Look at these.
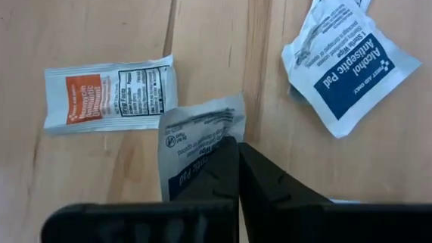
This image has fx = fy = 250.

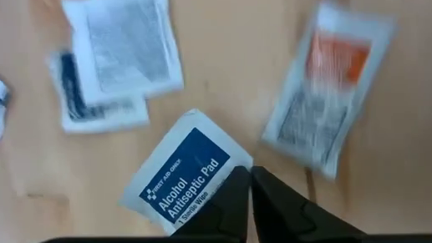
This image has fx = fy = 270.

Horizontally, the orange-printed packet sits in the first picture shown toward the left.
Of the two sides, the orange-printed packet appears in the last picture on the right.
